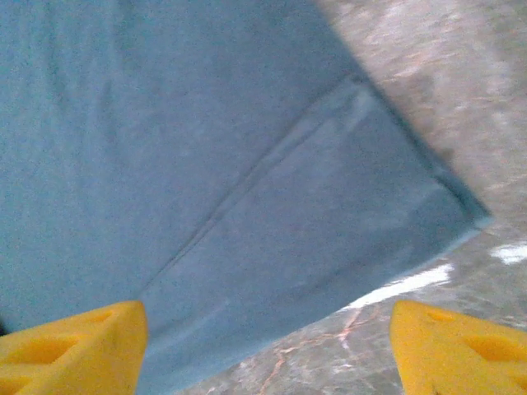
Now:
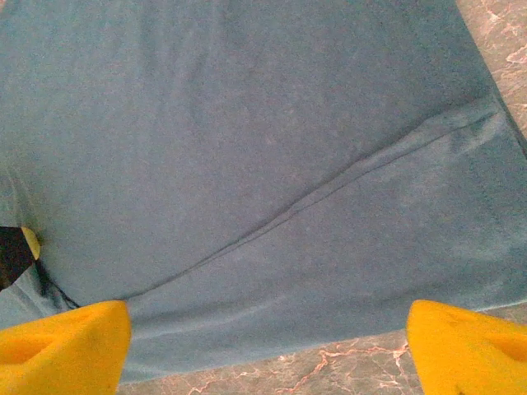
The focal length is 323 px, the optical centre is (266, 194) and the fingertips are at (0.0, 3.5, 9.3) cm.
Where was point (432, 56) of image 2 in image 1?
[302, 48]
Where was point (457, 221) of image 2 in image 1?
[360, 196]
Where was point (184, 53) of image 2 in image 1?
[91, 85]
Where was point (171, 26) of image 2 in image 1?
[74, 63]
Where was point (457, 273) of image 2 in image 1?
[373, 246]
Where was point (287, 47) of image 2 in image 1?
[180, 63]
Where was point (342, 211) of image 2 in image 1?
[261, 207]
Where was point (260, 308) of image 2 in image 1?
[208, 318]
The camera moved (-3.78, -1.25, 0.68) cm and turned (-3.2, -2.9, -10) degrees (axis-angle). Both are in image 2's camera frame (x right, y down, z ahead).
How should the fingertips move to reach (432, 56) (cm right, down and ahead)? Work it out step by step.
Match in image 1: (302, 48)
Lens distortion: small
Without the rotation = (302, 48) rotated by (3.2, 2.9, 10) degrees = (347, 35)
Parallax in x = 347 - 432 = -85 px
Pixels from centre = 347 - 266 = 81 px
Depth = (focal length * move right - pixels from centre * move ahead) / parallax = (323 * (-3.78) - 81 * 0.68) / (-85) = (-1220.94 - 55.08) / (-85) = -1276.02 / (-85) = 15.0 cm
Right of the camera ≈ 7.7 cm
Down from the camera ≈ -6.6 cm
Offset = (right, down, depth) - fingertips = (7.7, -6.6, 15.0) - (0.0, 3.5, 9.3) = (7.7, -10.1, 5.7) cm
If I closed now, would that point be between the fingertips? no
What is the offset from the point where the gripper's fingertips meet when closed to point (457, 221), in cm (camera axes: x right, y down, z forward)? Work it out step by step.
Match in image 1: (360, 196)
Lens distortion: small
Without the rotation = (360, 196) rotated by (3.2, 2.9, 10) degrees = (378, 196)
Parallax in x = 378 - 457 = -79 px
Pixels from centre = 378 - 266 = 112 px
Depth = (focal length * move right - pixels from centre * move ahead) / parallax = (323 * (-3.78) - 112 * 0.68) / (-79) = (-1220.94 - 76.16) / (-79) = -1297.1 / (-79) = 16.4 cm
Right of the camera = (x - centre x) * depth / focal length = (457 - 266) * 16.4 / 323 = 9.7 cm
Down from the camera = (y - centre y) * depth / focal length = (221 - 194) * 16.4 / 323 = 1.4 cm
Offset = (right, down, depth) - fingertips = (9.7, 1.4, 16.4) - (0.0, 3.5, 9.3) = (9.7, -2.1, 7.1) cm
If I closed now, would that point be between the fingertips? no
